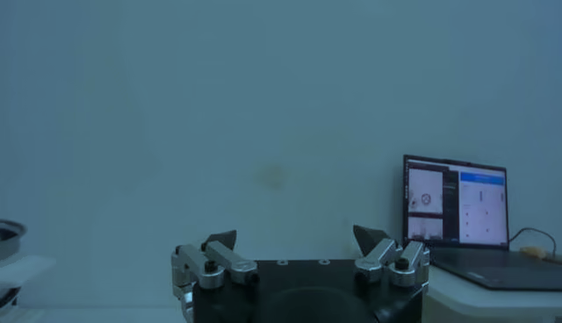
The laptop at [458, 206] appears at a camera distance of seventy-nine centimetres.
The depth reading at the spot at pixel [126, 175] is sixty-five centimetres.
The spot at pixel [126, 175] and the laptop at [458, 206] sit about eighty-five centimetres from each other.
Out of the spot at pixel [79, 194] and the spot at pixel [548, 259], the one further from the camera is the spot at pixel [548, 259].
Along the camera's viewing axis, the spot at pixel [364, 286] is fifteen centimetres out.
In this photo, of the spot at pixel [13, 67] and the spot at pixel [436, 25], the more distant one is the spot at pixel [436, 25].
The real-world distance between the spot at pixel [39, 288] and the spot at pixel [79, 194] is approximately twenty-one centimetres.
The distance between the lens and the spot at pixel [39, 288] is sixty centimetres.
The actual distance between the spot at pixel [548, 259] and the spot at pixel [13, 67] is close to one hundred thirty-four centimetres.
